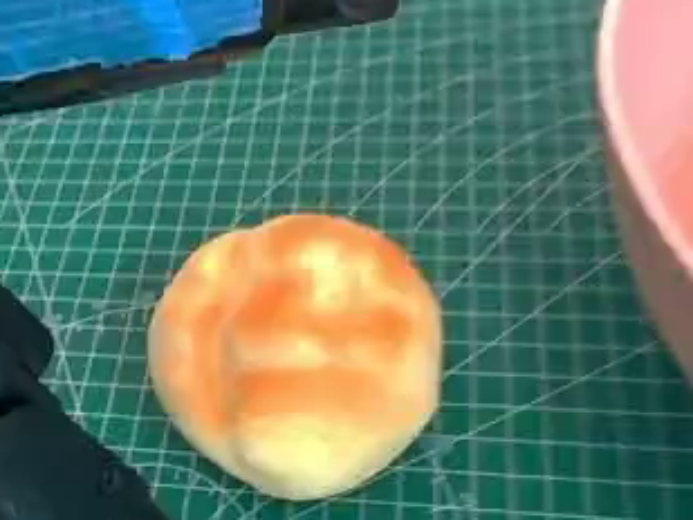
- the round bun near [299, 355] range from camera (centimetres): 21.0
- est. distance the spot at [43, 281] to the round bun near [299, 355] (centimetres): 12.2
- the spot at [142, 299] / the spot at [543, 395] distance (centimetres): 12.7
